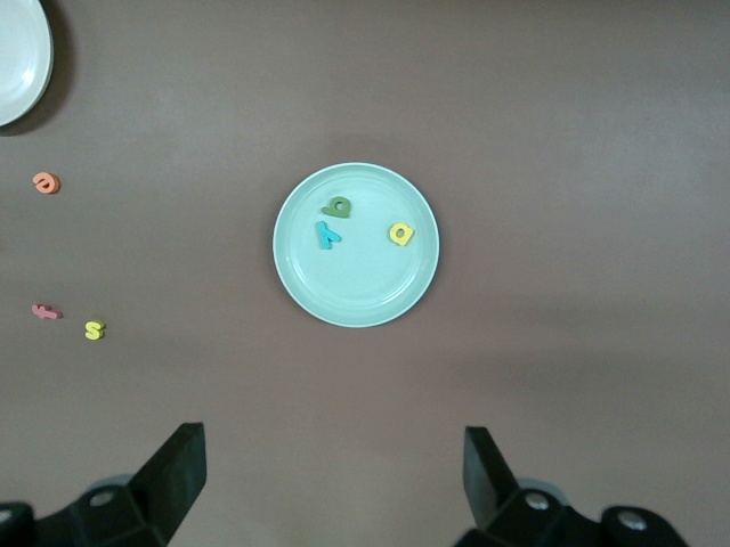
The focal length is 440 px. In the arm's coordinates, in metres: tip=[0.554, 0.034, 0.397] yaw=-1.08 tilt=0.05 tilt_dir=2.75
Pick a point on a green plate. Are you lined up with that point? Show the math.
Green plate: pixel (355, 285)
Where the gripper would land: (368, 276)
Gap right in the image ≈ -0.016 m
Gap up in the image ≈ -0.012 m
Image right, in the arm's axes = (cos(yaw), sin(yaw)) = (cos(-1.08), sin(-1.08)) = (0.471, -0.882)
Image up, in the arm's axes = (-sin(yaw), cos(yaw)) = (0.882, 0.471)
Move = gap right · image right + gap up · image up = -0.016 · (0.471, -0.882) + (-0.012) · (0.882, 0.471) = (-0.018, 0.008) m
New position = tip + move = (0.554, 0.034) + (-0.018, 0.008) = (0.536, 0.042) m
Length of the move = √((-0.018)² + 0.008²) = 0.01970 m
Lined up (within 0.02 m)? 0.01970 < 0.02, so yes
